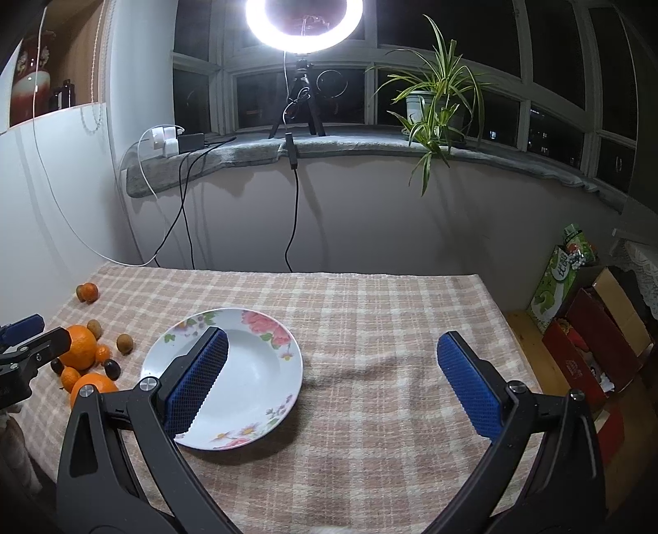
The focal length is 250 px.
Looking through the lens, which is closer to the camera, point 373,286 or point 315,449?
point 315,449

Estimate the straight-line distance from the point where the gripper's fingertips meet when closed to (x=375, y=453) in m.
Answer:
0.141

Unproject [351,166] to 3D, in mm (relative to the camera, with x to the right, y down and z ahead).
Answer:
(38, -175, 454)

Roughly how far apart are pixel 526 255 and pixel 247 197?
2.314 ft

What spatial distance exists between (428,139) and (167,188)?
1.760ft

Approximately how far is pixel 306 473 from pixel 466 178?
0.540m

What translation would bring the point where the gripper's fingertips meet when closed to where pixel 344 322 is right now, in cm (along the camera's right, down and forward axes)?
(1.6, 4.3, 18.5)

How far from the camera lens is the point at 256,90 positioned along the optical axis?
3.313 feet

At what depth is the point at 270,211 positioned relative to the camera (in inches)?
20.01

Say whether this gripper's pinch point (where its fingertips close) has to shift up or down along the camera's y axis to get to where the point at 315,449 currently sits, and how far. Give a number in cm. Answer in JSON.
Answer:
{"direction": "down", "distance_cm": 12.8}

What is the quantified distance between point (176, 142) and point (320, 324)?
1.604 feet

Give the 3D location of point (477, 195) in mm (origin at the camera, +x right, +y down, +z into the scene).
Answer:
(312, -138, 463)

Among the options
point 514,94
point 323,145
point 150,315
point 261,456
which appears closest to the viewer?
point 261,456

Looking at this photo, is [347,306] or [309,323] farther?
[347,306]

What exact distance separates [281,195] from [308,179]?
0.064 metres

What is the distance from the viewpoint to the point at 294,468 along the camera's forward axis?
15.7 centimetres

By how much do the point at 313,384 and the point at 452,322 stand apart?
0.650ft

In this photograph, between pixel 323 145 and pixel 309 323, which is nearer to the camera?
pixel 309 323

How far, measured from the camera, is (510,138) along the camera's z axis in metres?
0.999

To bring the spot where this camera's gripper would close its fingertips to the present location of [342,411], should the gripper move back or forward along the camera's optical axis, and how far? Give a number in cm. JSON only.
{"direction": "forward", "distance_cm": 8.0}

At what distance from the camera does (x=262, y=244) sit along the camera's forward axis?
21.65 inches

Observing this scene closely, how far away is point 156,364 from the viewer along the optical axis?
0.212m

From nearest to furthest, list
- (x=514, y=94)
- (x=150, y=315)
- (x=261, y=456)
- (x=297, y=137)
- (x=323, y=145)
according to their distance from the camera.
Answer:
(x=261, y=456) < (x=150, y=315) < (x=323, y=145) < (x=297, y=137) < (x=514, y=94)

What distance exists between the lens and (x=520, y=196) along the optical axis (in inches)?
17.74

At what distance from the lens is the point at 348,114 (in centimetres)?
108.3

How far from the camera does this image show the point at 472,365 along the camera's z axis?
7.7 centimetres

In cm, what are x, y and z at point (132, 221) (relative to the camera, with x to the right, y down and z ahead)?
(-54.0, -10.4, 52.6)
